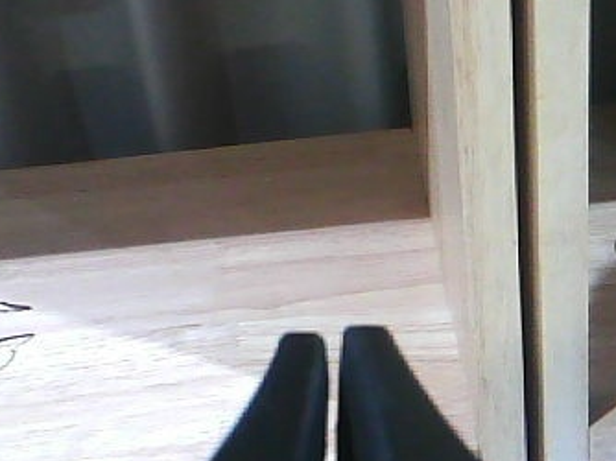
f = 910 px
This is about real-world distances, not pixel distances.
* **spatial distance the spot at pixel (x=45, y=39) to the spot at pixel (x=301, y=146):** 21.0 centimetres
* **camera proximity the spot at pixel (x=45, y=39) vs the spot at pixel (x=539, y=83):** the spot at pixel (x=539, y=83)
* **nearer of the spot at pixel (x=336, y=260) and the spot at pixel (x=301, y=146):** the spot at pixel (x=336, y=260)
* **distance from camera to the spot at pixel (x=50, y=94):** 67.7 centimetres
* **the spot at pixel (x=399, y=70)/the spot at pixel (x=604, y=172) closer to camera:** the spot at pixel (x=604, y=172)
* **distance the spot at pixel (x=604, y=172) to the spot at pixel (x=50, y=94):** 39.8 centimetres
